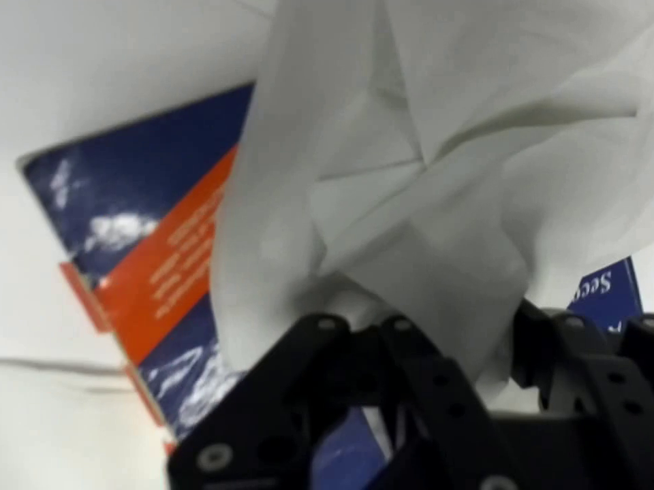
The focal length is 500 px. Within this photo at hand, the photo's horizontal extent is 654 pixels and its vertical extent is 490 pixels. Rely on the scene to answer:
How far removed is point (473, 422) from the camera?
0.080m

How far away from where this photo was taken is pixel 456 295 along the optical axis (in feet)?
0.468

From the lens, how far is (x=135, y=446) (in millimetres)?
200

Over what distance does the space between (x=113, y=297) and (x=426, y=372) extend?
9.6 cm

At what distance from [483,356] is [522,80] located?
3.37 inches

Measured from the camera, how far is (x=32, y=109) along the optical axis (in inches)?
6.84

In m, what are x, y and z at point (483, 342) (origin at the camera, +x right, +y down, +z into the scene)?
(0.044, 0.028, 0.137)

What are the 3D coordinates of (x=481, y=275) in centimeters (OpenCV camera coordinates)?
(4.6, 0.9, 14.5)

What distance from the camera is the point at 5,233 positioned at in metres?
0.178

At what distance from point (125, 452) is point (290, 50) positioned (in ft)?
0.528

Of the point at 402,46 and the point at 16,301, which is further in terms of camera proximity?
the point at 16,301

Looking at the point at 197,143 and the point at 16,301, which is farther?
the point at 16,301

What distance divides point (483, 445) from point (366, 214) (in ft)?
0.289

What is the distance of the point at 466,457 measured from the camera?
0.073 metres

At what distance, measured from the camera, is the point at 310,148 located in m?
0.151

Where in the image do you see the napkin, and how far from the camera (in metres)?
[422, 171], 0.152 metres

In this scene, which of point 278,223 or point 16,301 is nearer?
point 278,223

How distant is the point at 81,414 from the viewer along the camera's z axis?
0.193 meters
